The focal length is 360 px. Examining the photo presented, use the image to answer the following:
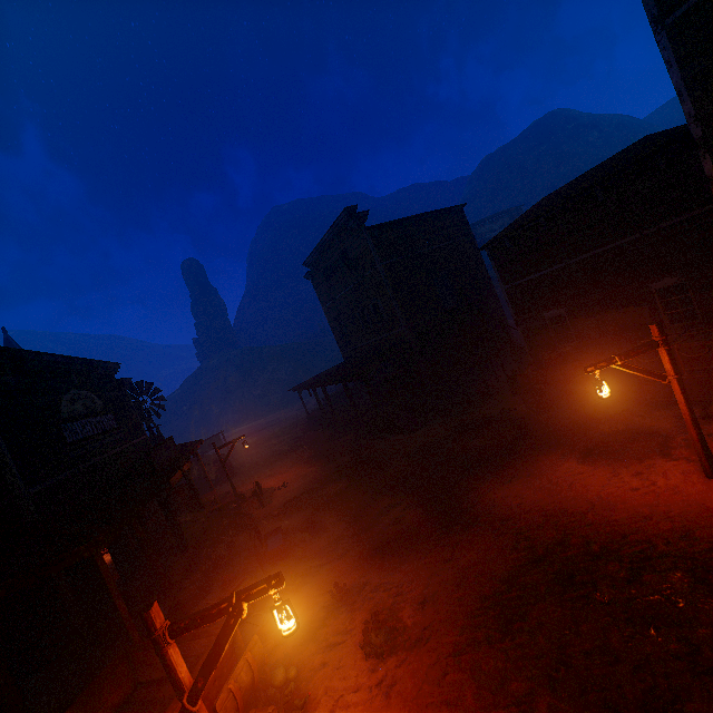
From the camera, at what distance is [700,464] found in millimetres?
7812

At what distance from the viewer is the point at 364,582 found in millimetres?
8539

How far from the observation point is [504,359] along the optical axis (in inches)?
950

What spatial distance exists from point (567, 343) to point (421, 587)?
1196 cm

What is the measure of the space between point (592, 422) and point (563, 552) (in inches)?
237

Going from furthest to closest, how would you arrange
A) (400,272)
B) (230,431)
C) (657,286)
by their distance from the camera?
(230,431) → (400,272) → (657,286)

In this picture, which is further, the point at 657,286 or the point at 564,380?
the point at 564,380

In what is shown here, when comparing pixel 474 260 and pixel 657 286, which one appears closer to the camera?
pixel 657 286

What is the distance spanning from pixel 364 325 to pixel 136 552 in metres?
17.4

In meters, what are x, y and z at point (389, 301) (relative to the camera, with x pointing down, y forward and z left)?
(-3.30, 21.36, -1.97)

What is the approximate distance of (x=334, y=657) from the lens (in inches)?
266

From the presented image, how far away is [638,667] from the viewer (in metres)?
4.69

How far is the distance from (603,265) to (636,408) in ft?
17.0

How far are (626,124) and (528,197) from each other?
2580 centimetres

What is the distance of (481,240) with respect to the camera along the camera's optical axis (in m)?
53.2

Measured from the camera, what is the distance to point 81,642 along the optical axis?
8461 millimetres

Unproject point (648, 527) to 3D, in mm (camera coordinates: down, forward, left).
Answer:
(3238, 6750, -5537)

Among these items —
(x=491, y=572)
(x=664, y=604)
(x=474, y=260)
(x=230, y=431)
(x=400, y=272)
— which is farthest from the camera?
(x=230, y=431)

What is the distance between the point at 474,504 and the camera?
982 centimetres

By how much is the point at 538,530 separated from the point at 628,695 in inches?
136

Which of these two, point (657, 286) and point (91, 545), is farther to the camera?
point (657, 286)

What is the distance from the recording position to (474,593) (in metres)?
6.91

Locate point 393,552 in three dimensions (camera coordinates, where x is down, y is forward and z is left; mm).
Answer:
(5052, 9211, -964)
